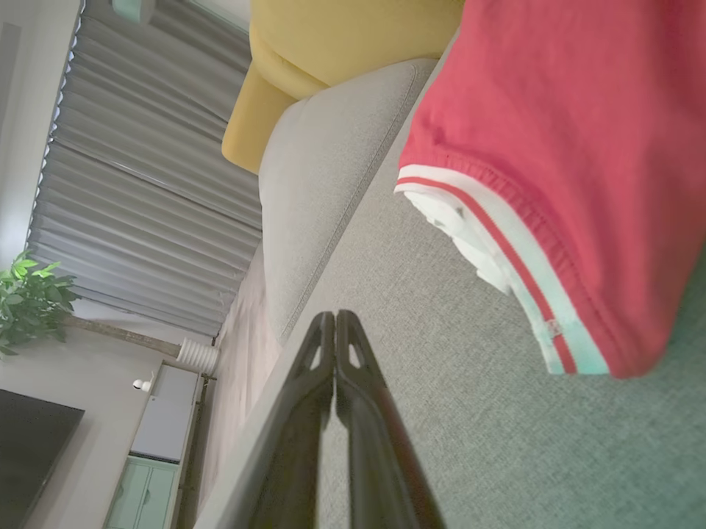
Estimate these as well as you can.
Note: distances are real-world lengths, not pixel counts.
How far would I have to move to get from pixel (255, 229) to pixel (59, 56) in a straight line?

About 2.05 m, straight-line.

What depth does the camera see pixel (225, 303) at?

It's roughly 3.87 m from the lens.

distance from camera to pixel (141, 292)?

3.62 m from the camera.

